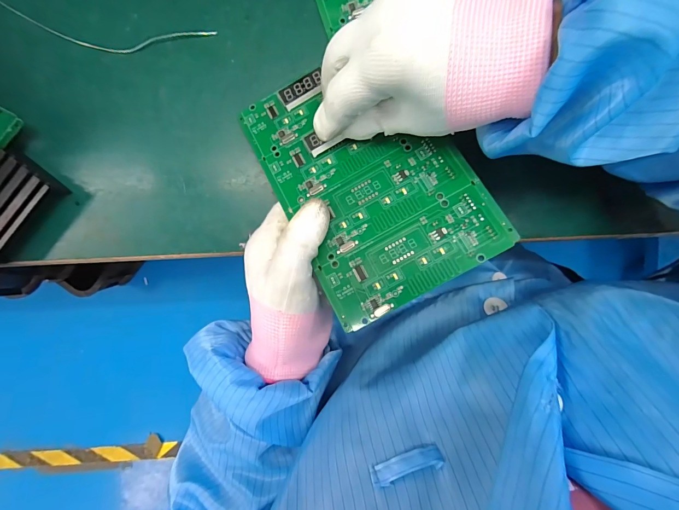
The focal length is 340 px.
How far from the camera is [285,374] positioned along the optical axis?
22.7cm

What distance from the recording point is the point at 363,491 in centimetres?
17.1

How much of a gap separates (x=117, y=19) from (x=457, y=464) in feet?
1.21

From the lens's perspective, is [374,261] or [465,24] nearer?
[465,24]

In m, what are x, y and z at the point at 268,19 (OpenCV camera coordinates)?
(-0.054, -0.178, 0.257)

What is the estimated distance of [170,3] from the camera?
0.25 m

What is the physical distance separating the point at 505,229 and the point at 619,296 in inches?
3.03

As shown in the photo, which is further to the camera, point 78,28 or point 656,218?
point 656,218

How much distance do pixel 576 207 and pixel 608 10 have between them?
19.4 centimetres

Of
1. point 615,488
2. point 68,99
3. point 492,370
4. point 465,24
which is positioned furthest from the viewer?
point 68,99

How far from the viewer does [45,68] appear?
248 millimetres

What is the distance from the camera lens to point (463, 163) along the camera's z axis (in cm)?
21.8

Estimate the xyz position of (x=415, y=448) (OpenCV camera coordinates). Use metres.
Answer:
(0.040, 0.102, 0.180)

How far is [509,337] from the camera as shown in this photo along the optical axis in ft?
0.68

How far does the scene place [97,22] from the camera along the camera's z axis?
248 mm

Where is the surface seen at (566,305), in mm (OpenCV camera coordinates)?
(140, 31, 209)

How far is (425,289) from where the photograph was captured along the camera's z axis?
20.6 centimetres

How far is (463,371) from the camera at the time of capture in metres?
0.21

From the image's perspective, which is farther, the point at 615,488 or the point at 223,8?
the point at 223,8

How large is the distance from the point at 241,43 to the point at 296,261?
0.18 meters

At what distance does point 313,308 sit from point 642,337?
18.1 centimetres

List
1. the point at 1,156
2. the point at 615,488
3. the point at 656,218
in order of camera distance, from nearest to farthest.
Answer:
the point at 615,488
the point at 1,156
the point at 656,218

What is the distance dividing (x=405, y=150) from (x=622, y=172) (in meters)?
0.13
